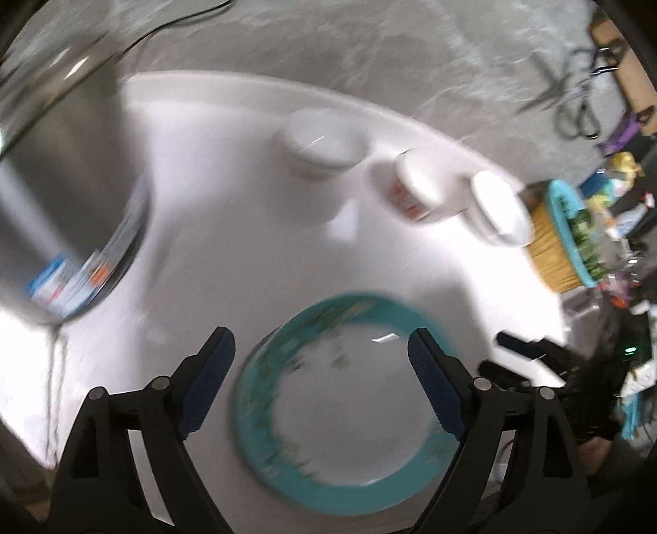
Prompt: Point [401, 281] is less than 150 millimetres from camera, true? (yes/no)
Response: No

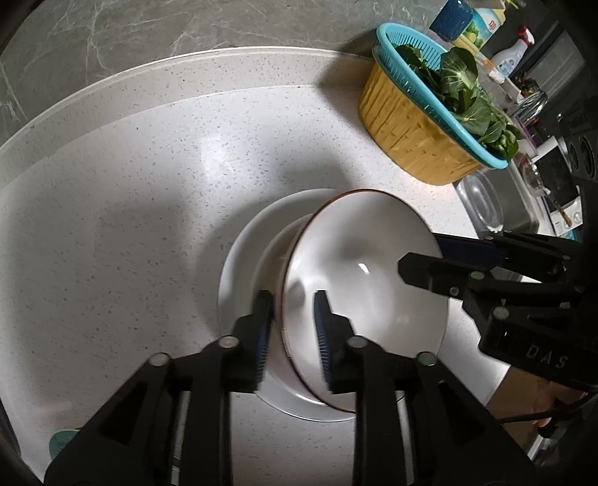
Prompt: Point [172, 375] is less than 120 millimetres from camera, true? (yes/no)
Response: Yes

